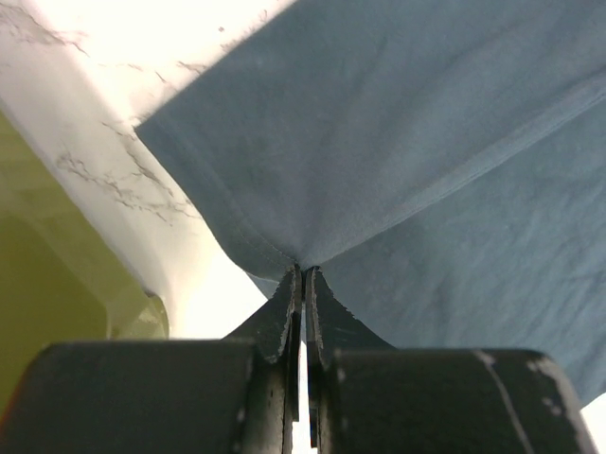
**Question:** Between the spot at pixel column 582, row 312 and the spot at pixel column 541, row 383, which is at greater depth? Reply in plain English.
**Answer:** The spot at pixel column 582, row 312.

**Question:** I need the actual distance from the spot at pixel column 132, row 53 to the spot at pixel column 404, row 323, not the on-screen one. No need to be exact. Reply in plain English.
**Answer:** 24 cm

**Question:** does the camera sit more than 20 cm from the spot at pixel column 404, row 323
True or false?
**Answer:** True

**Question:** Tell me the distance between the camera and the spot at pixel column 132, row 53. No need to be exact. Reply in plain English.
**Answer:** Estimated at 22 cm.

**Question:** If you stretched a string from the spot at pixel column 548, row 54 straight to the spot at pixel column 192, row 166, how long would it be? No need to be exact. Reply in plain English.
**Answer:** Looks like 22 cm.

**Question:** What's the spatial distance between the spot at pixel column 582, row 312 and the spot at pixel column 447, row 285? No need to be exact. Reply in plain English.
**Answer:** The distance is about 10 cm.

